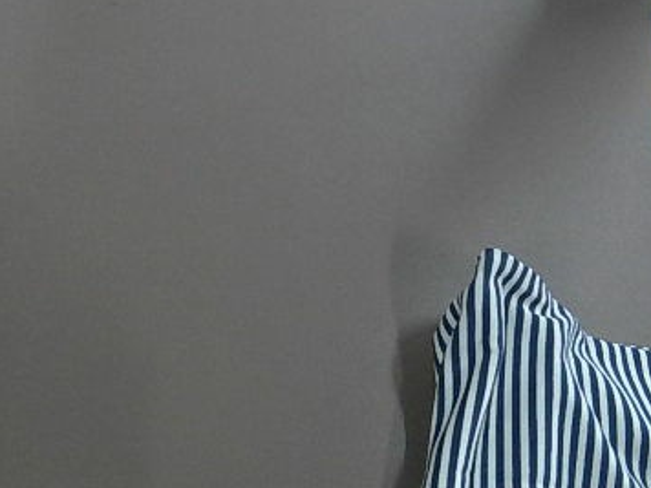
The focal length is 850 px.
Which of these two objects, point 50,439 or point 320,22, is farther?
point 320,22

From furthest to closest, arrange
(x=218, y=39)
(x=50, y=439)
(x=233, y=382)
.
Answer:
1. (x=218, y=39)
2. (x=233, y=382)
3. (x=50, y=439)

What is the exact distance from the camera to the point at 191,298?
0.337m

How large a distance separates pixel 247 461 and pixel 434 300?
107 mm

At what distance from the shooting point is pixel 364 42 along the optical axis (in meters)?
0.415

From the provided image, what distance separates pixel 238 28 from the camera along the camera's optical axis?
40.2 centimetres

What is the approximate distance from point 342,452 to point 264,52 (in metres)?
0.188

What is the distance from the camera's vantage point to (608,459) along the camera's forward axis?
0.337 m

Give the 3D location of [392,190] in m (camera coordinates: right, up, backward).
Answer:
(0.030, 0.023, -0.382)

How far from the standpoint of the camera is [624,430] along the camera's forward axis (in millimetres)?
345

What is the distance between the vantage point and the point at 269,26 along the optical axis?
407 millimetres

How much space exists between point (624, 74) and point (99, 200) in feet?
0.891

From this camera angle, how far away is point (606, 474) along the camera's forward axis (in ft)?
1.097

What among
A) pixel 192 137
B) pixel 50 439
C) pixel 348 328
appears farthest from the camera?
pixel 192 137

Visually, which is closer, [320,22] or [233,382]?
[233,382]

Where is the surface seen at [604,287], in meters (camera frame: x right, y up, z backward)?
(0.126, -0.020, -0.385)

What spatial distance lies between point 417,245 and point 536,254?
2.20 inches

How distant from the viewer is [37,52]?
37.2cm

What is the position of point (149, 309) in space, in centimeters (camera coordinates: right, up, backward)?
(-6.9, -2.6, -33.1)

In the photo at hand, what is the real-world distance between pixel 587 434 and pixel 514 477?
0.038 m

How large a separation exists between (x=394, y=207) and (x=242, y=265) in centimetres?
7.5

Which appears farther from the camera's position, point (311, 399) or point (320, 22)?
point (320, 22)

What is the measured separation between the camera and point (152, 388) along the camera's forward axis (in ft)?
1.041
